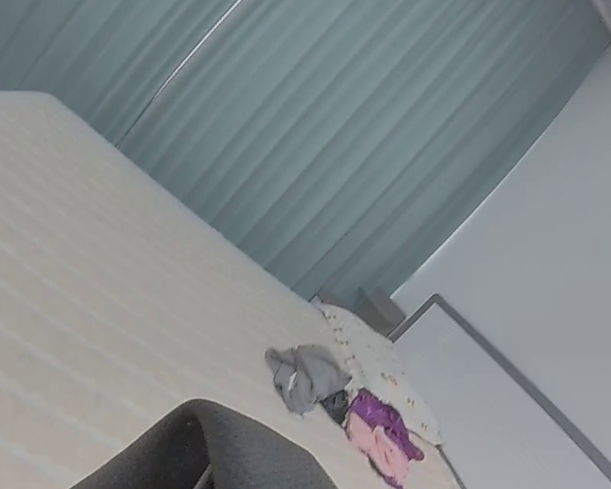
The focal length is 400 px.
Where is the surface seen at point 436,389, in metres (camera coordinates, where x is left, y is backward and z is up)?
(-0.577, -1.663, -0.625)

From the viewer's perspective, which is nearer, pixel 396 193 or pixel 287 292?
pixel 287 292

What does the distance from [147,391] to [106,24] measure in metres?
1.71

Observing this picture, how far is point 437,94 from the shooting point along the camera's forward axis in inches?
79.42

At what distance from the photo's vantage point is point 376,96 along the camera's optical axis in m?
1.95

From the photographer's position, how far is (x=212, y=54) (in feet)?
5.64

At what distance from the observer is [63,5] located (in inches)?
58.01

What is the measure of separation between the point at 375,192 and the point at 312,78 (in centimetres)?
67.5

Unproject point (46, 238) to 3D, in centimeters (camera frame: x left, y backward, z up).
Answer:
(47.4, -65.0, 1.3)

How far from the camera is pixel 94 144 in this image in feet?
4.32

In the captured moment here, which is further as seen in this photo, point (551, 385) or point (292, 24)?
point (292, 24)

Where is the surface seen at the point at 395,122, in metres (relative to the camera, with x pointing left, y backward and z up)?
(-0.469, -2.023, 0.627)

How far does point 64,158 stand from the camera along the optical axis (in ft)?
3.27

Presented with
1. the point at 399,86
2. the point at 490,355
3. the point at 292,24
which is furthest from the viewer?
the point at 399,86

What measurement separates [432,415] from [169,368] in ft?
4.00

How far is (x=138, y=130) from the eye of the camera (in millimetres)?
1757

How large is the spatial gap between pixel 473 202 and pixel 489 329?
2.834ft

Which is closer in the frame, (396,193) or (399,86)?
(399,86)

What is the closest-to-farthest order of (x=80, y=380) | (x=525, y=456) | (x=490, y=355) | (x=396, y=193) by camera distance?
(x=80, y=380)
(x=525, y=456)
(x=490, y=355)
(x=396, y=193)

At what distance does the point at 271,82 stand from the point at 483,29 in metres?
1.20

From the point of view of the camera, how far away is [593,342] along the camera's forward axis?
4.226 feet

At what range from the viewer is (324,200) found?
2083 mm

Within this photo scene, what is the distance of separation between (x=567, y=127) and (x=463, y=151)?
0.66m
